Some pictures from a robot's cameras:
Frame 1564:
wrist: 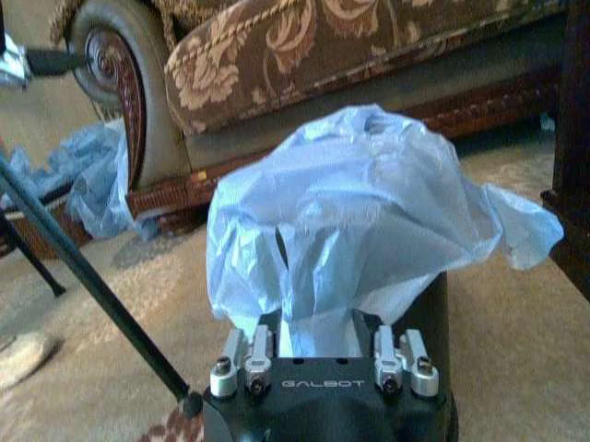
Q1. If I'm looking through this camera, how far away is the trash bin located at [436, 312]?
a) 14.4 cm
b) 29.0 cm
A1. b

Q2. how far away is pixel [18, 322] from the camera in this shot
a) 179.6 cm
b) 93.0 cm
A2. b

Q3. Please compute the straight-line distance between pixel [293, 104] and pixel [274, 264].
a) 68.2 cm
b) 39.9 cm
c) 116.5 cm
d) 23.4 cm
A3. a

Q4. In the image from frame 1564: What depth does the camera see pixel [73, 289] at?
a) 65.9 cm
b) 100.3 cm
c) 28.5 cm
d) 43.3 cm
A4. b

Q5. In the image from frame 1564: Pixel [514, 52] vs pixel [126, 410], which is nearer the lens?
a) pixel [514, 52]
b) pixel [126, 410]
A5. b

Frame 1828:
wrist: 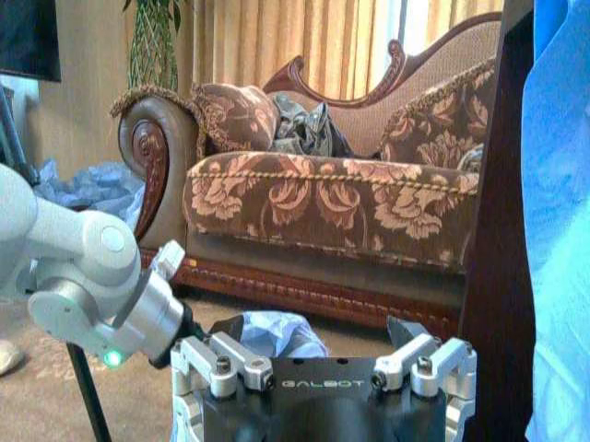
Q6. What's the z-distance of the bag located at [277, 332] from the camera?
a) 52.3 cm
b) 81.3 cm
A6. a

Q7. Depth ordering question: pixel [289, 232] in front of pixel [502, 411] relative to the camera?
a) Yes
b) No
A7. b

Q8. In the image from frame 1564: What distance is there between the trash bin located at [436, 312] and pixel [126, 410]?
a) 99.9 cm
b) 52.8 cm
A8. b

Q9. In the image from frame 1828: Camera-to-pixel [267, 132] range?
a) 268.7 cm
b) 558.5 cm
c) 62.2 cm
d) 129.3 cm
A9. d

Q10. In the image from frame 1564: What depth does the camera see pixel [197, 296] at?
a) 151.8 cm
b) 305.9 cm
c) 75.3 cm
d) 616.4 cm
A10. c

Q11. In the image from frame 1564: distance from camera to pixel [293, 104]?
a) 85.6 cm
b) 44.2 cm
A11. a

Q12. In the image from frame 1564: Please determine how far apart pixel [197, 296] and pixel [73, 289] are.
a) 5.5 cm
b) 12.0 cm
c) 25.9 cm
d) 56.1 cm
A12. d

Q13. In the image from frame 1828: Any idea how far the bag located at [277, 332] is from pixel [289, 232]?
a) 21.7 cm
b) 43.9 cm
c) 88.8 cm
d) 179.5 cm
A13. b

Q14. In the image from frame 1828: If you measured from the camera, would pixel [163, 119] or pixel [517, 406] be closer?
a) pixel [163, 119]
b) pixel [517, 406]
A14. b

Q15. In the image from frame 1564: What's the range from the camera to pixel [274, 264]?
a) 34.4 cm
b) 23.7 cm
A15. b

